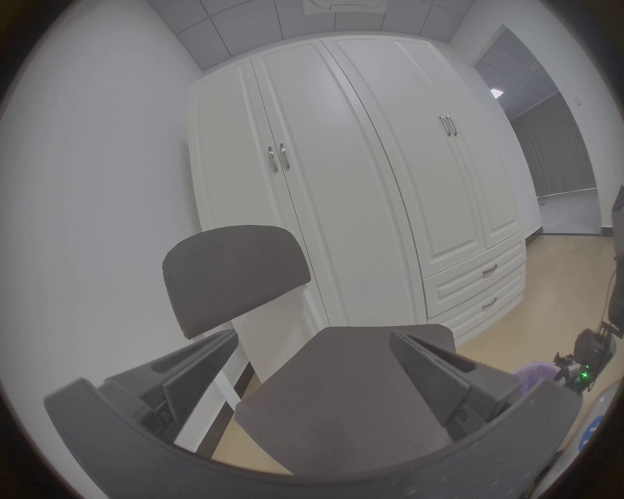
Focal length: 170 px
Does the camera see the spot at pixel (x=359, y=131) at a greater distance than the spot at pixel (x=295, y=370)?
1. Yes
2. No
1
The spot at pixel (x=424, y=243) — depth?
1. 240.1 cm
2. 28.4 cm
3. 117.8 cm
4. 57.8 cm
4
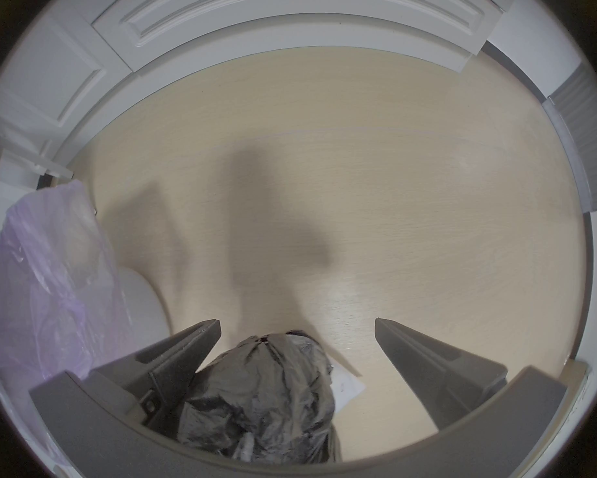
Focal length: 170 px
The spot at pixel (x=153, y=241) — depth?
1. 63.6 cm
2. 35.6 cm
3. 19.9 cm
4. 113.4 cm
3
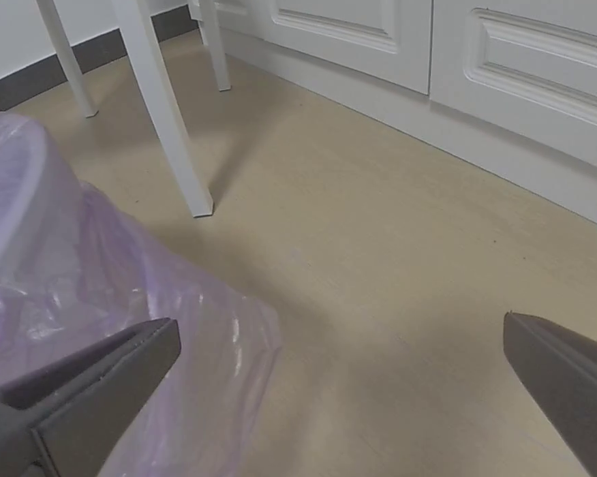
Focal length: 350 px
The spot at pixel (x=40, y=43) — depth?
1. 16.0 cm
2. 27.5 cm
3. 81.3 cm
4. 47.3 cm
3
